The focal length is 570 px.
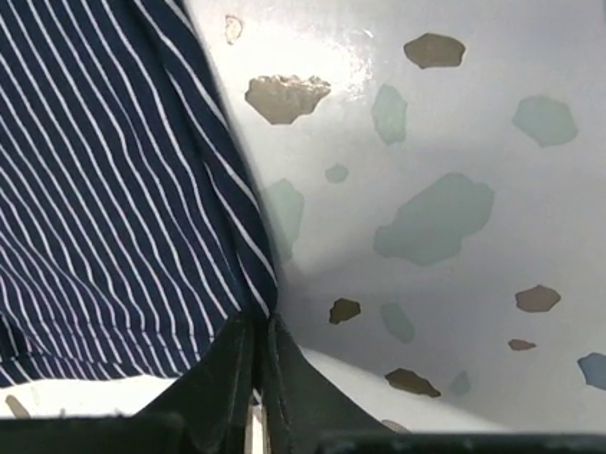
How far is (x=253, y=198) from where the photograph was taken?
13.4 cm

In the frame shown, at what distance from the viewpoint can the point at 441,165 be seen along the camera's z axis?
11.3cm

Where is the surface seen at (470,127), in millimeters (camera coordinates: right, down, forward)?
(31, -18, 108)

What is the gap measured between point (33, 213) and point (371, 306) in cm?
10.6

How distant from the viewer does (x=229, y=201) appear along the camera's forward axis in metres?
0.136

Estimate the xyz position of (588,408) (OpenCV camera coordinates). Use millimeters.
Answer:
(62, 40, 125)

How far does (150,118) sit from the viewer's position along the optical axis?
13.4 cm

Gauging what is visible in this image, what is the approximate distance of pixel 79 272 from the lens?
0.560 feet

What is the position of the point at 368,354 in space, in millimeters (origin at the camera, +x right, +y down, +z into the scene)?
(16, 32, 144)

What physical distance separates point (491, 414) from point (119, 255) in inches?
4.21

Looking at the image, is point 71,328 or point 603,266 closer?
point 603,266

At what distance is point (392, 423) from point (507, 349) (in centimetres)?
4.2

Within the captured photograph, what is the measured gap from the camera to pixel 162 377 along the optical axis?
17.8 cm

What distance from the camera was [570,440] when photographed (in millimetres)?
33

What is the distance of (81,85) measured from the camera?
0.452 ft

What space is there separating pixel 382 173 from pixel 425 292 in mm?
30

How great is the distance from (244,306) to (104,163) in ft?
0.173

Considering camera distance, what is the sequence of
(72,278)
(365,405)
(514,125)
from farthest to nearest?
(72,278) → (365,405) → (514,125)

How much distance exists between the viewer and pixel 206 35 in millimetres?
121

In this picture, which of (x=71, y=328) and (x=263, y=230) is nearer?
(x=263, y=230)

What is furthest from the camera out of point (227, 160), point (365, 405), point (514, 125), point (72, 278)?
point (72, 278)

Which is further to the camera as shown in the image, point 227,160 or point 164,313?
point 164,313

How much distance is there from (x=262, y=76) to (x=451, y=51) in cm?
3.9
